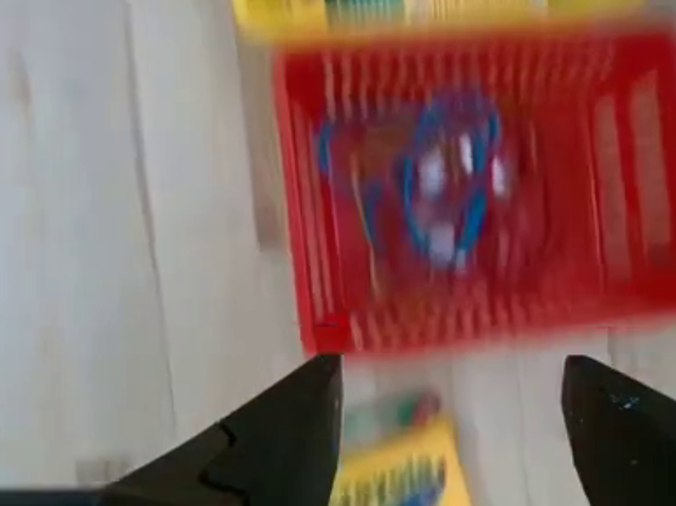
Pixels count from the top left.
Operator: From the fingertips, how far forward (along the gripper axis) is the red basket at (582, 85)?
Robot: 16.8 centimeters
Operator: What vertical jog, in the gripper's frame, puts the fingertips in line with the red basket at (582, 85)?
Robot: up 4.8 centimeters
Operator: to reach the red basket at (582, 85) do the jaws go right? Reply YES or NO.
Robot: YES
